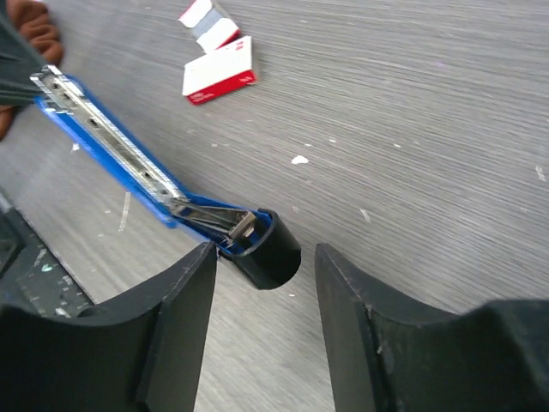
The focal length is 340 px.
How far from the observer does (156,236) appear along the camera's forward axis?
28.7cm

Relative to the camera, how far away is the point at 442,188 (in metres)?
0.200

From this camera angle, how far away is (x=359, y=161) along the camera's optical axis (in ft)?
0.746

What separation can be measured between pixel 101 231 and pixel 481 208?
0.310 meters

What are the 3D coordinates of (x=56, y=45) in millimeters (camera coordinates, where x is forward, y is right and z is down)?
(455, -292, -224)

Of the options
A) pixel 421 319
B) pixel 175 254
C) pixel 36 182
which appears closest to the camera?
pixel 421 319

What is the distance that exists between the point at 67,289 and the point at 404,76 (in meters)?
0.341

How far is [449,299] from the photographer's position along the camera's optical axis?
0.181 m

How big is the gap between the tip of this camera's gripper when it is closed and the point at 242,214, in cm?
2.6

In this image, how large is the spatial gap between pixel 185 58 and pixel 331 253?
0.297m

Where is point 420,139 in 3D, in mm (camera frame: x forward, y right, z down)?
(214, 96, -45)

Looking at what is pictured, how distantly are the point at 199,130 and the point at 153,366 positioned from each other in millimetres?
262

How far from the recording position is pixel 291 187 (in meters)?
0.244

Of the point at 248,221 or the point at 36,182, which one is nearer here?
the point at 248,221

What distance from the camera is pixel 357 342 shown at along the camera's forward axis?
0.236 ft

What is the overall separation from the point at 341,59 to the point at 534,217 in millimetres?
169

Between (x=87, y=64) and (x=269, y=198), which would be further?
(x=87, y=64)

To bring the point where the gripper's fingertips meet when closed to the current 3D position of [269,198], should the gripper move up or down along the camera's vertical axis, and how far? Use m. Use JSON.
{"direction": "up", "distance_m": 0.026}

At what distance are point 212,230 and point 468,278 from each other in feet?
0.460

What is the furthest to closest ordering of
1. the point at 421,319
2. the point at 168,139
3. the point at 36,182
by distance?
the point at 36,182, the point at 168,139, the point at 421,319

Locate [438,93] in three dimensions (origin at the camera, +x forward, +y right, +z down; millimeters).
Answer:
(218, 110, -75)

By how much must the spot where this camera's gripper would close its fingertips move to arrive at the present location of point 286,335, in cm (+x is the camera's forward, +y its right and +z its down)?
(6.4, 1.2, 6.2)

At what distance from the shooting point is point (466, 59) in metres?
0.216

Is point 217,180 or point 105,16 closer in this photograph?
point 217,180

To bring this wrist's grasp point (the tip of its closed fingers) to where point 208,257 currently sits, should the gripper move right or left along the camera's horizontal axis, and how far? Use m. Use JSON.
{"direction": "left", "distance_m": 0.020}

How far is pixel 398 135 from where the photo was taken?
221 mm

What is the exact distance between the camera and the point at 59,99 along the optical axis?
23.2 cm
